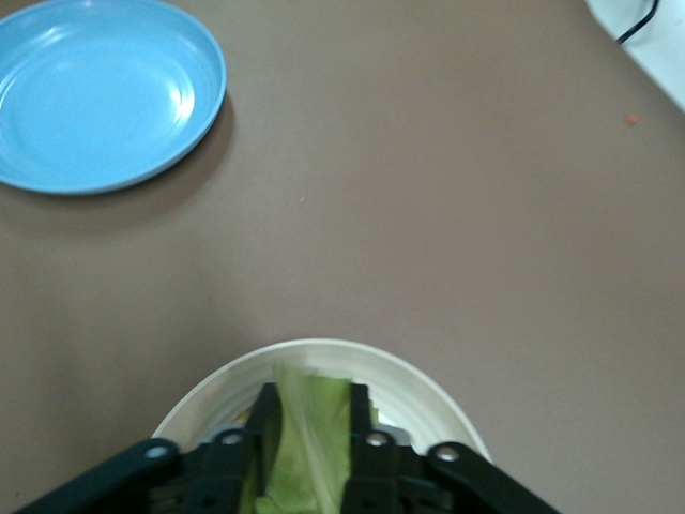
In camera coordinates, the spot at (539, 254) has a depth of 31.3 cm.
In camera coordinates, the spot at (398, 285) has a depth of 29.2 cm.
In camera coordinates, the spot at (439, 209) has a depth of 32.2 cm.
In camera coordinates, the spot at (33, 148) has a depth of 30.7 cm.
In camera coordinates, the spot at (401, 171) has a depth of 33.3 cm.
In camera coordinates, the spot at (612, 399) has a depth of 27.2 cm.
